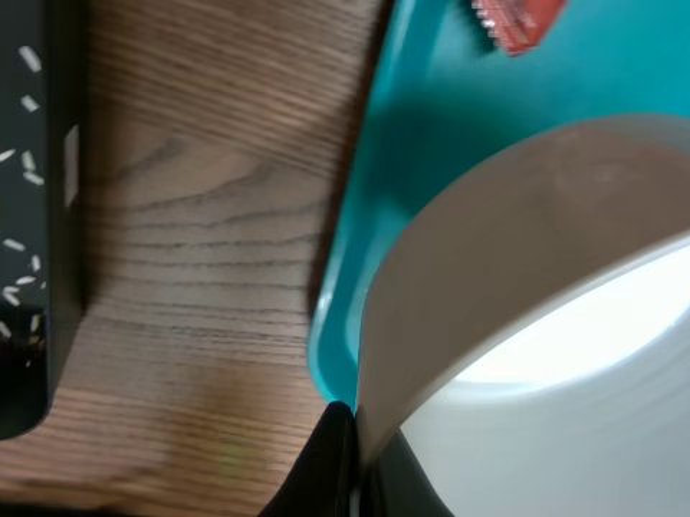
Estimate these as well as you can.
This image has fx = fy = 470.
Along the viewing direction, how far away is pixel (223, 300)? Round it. 19 cm
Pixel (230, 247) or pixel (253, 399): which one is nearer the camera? Pixel (230, 247)
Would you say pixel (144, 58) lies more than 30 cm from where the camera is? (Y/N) N
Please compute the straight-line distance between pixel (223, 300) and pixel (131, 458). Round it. 10 cm
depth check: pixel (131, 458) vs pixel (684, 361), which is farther Pixel (131, 458)
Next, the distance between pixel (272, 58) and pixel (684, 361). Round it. 15 cm
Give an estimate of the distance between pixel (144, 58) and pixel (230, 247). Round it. 7 cm
